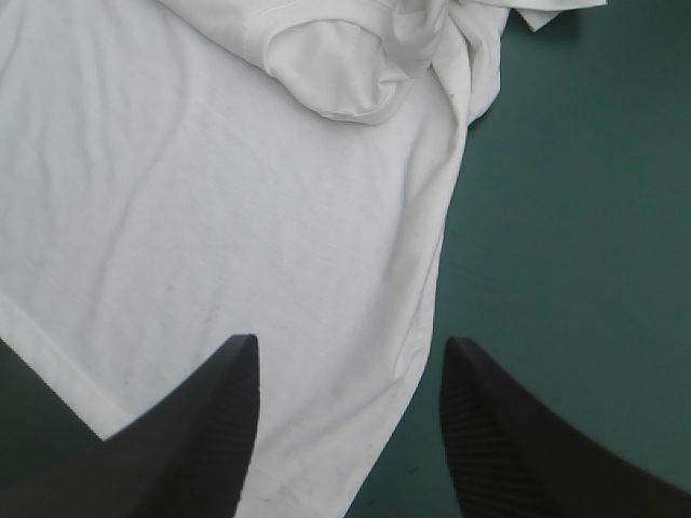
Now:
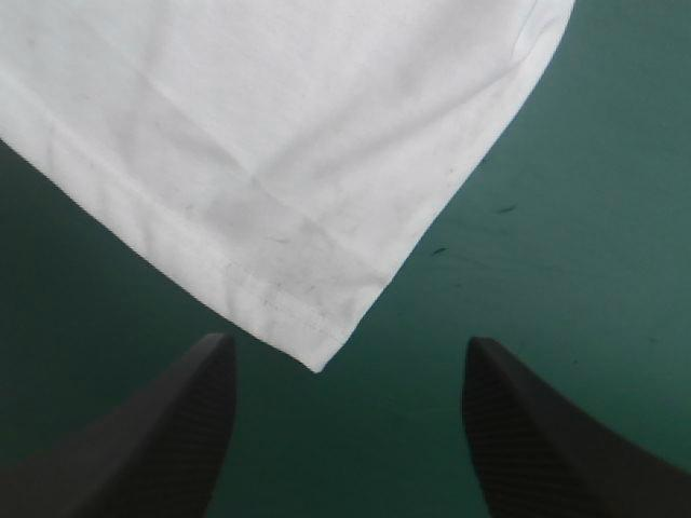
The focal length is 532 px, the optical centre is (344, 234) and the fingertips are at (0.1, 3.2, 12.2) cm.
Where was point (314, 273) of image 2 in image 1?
out of view
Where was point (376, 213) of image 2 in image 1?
[325, 477]
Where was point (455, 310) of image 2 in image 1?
out of view
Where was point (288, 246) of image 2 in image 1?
[270, 504]
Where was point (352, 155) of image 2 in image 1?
[307, 440]
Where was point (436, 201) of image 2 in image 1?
[363, 467]
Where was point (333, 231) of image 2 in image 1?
[298, 492]
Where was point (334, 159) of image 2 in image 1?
[296, 443]
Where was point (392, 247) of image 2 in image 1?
[336, 502]
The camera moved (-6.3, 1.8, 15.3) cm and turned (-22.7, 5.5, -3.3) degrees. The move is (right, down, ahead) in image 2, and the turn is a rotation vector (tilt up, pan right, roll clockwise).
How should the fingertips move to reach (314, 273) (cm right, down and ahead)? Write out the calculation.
Match in image 1: out of view, so can't triangulate
Depth by eye ≈ 21.2 cm
Right of the camera = (x − centre x) × depth ÷ focal length = (314 − 344) × 21.2 ÷ 532 = -1.2 cm
Down from the camera = (y − centre y) × depth ÷ focal length = (273 − 234) × 21.2 ÷ 532 = 1.6 cm
From the fingertips = (right, down, depth) − fingertips = (-1.2, 1.6, 21.2) − (0.1, 3.2, 12.2) = (-1.3, -1.6, 9.0) cm
Between the fingers? no
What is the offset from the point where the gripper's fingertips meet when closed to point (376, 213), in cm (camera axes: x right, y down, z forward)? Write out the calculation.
Match in image 1: (325, 477)
Lens distortion: small
Corrected for the turn = (325, 477) rotated by (22.7, -5.5, 3.3) degrees = (270, 249)
Disparity in x = 270 − 376 = -106 px
Pixels from centre = 270 − 344 = -74 px
Depth = (focal length × move right − pixels from centre × move ahead) ÷ disparity = (532 × (-6.3) − (-74) × 15.3) ÷ (-106) = (-3351.6 − (-1132.2)) ÷ (-106) = -2219.4 ÷ (-106) = 20.9 cm
Right of the camera = (x − centre x) × depth ÷ focal length = (376 − 344) × 20.9 ÷ 532 = 1.3 cm
Down from the camera = (y − centre y) × depth ÷ focal length = (213 − 234) × 20.9 ÷ 532 = -0.8 cm
From the fingertips = (right, down, depth) − fingertips = (1.3, -0.8, 20.9) − (0.1, 3.2, 12.2) = (1.2, -4.0, 8.7) cm
Between the fingers? no
